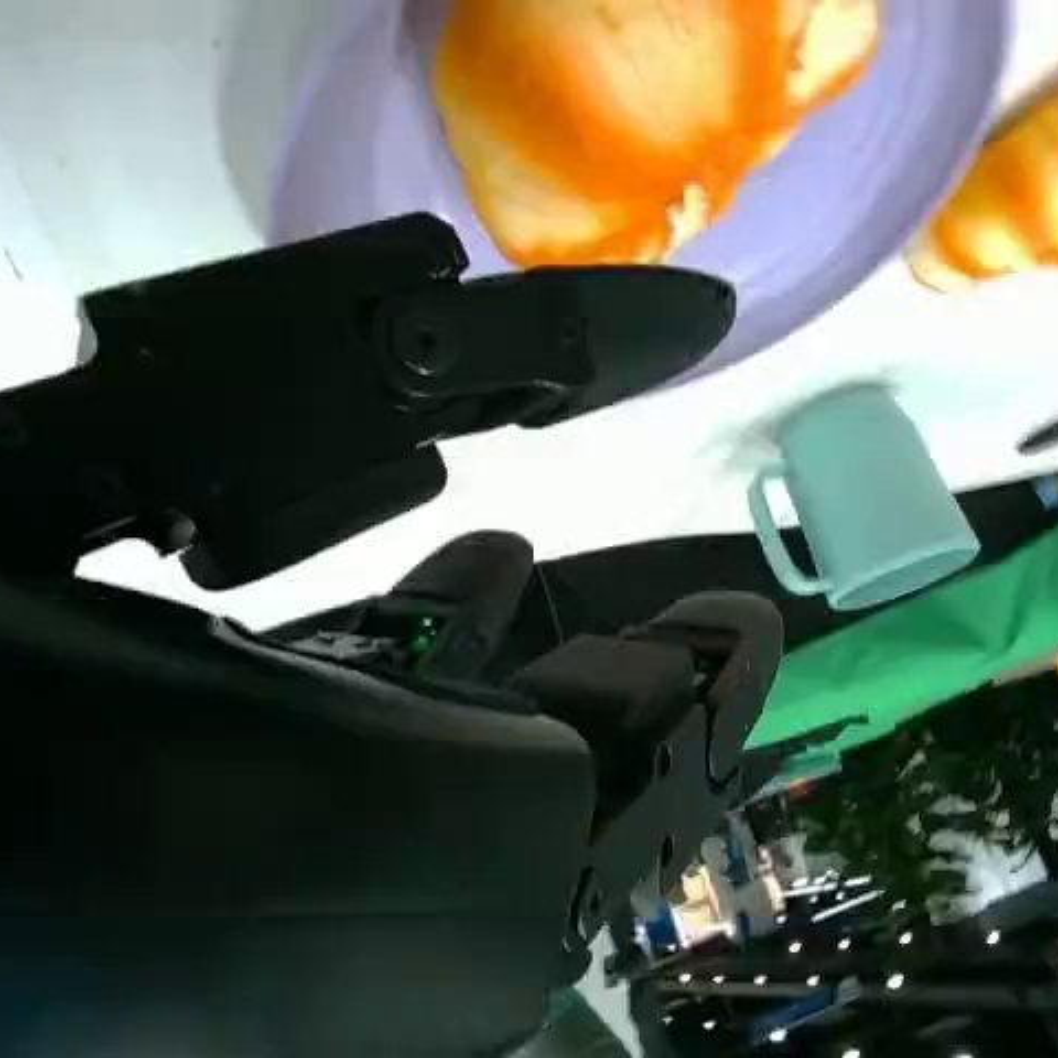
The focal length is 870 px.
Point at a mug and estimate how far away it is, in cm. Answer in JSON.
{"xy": [884, 527], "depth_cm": 42.2}
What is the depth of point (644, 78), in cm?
17.3
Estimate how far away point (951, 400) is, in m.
0.502
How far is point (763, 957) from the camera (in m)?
5.371
